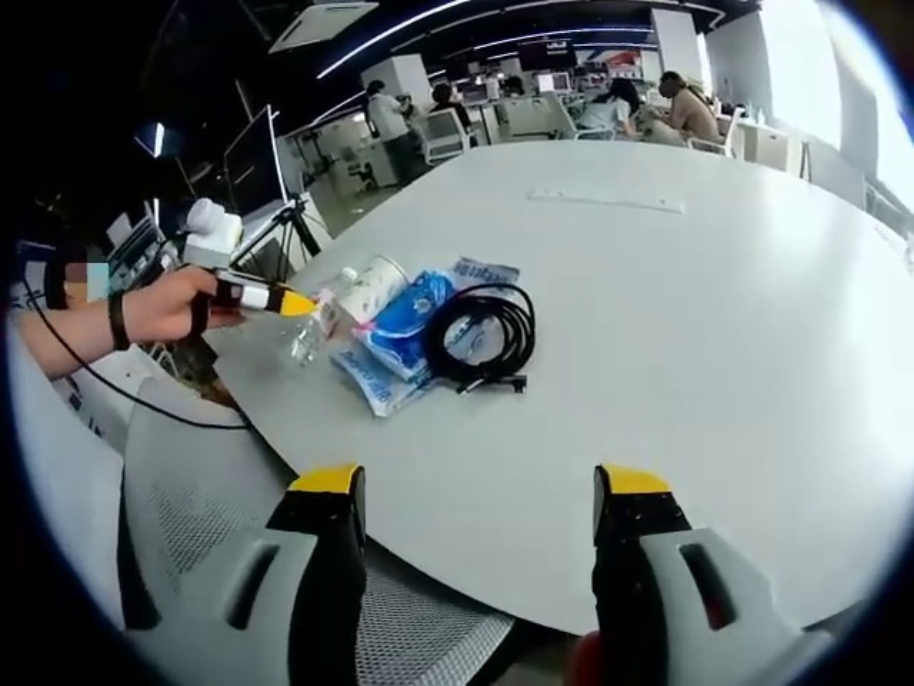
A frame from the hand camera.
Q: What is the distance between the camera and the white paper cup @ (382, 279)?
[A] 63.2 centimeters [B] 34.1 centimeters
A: [B] 34.1 centimeters
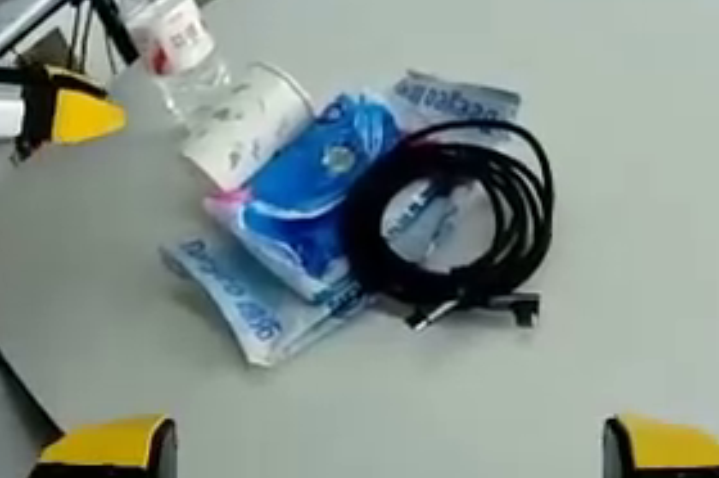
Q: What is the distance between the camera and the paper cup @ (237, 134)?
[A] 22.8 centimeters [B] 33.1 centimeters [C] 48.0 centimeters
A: [B] 33.1 centimeters
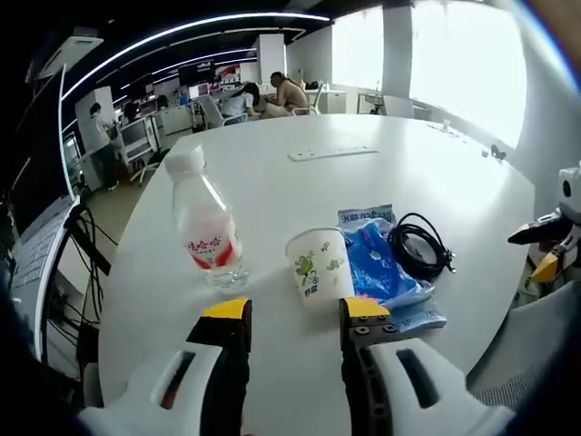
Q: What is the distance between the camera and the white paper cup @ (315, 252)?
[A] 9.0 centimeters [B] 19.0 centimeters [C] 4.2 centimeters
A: [B] 19.0 centimeters
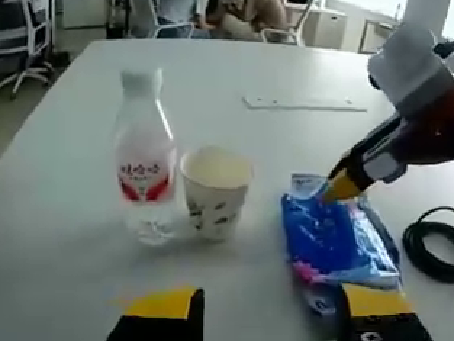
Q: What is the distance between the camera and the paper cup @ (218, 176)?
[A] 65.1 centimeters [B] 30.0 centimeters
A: [B] 30.0 centimeters
